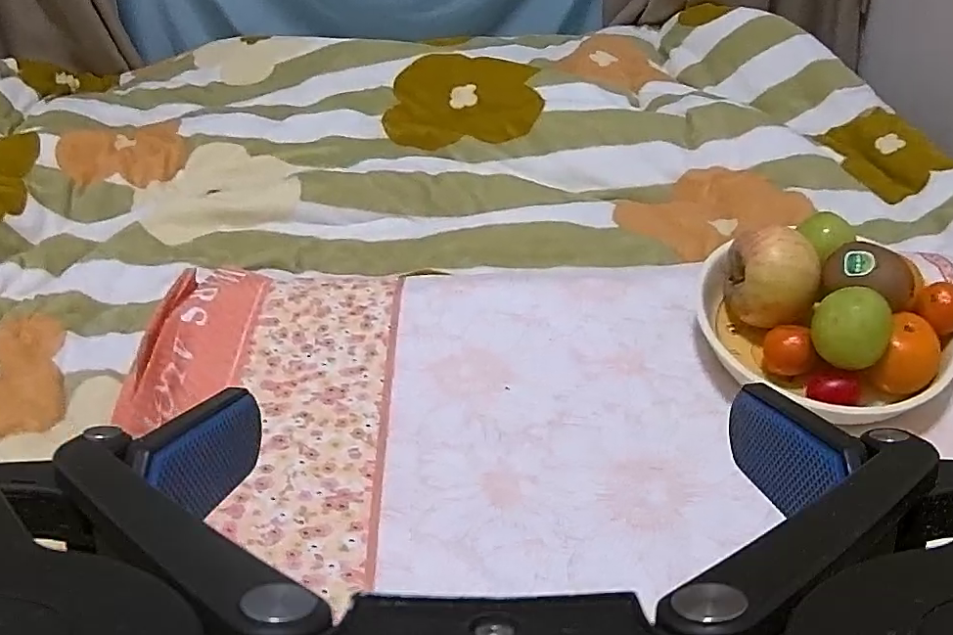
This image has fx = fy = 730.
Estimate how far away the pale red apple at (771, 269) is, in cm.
49.6
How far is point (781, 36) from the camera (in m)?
1.26
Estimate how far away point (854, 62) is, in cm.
158.3
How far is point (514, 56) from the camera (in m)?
1.39
